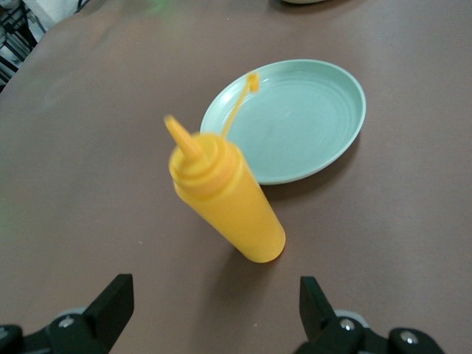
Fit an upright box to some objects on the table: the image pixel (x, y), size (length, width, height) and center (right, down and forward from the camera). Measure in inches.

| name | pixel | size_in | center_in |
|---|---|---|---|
| yellow squeeze bottle | [209, 172] | [1.7, 1.3, 6.4] | [0.2, 1.0, 8.4] |

